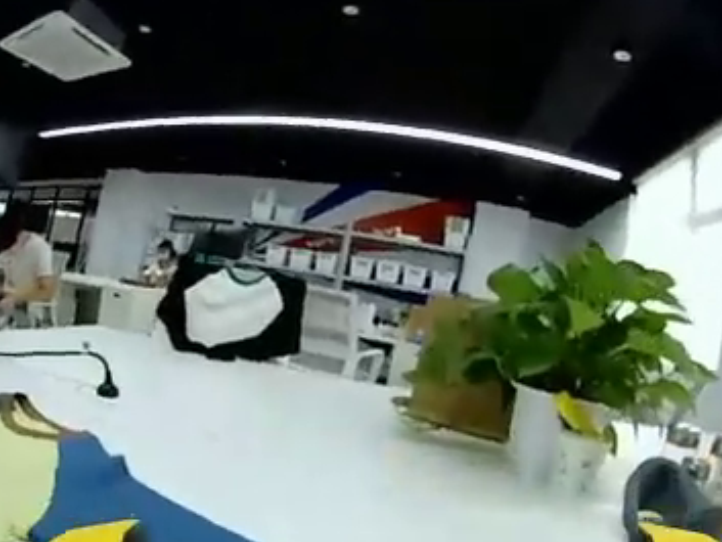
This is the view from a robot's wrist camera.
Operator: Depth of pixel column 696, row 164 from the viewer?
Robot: ~2.494 meters
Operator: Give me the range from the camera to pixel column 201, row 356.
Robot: ~1.034 meters
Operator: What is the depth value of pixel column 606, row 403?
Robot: ~0.480 meters
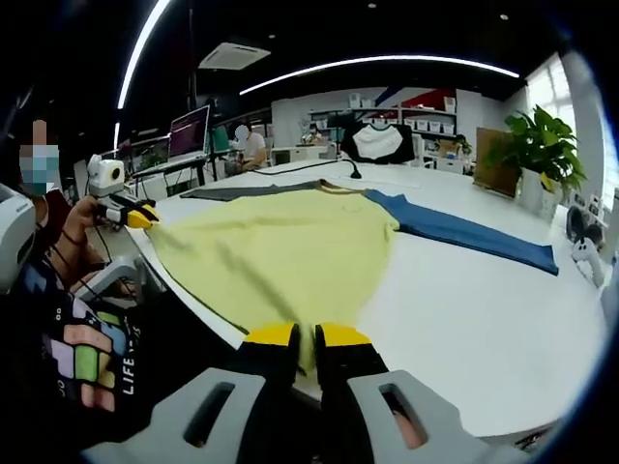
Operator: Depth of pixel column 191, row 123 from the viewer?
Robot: ~0.787 meters
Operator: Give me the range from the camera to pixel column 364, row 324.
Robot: ~0.138 meters
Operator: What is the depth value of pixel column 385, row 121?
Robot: ~4.410 meters
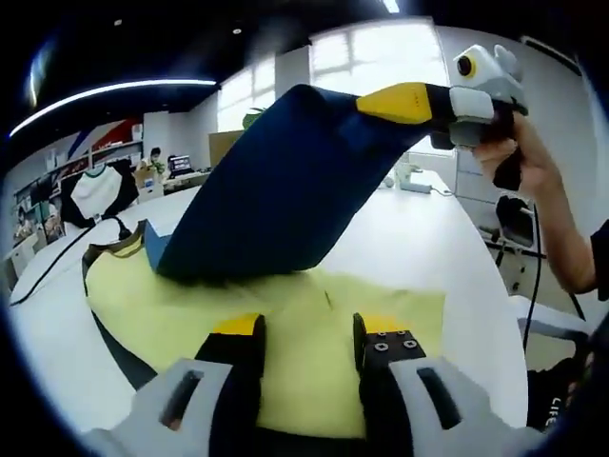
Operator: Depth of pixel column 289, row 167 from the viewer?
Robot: ~0.122 meters
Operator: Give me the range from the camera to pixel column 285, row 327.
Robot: ~0.123 meters
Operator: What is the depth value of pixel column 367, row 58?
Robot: ~1.694 meters
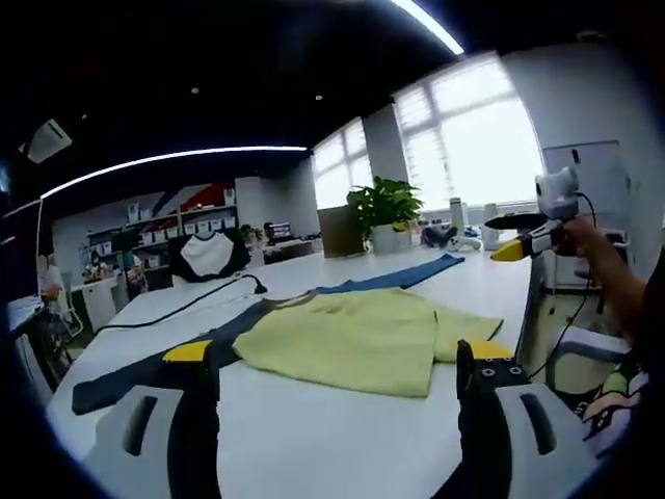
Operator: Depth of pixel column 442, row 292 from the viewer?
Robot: ~0.386 meters
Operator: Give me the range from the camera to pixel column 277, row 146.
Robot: ~3.688 meters
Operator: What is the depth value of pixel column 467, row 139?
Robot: ~1.924 meters
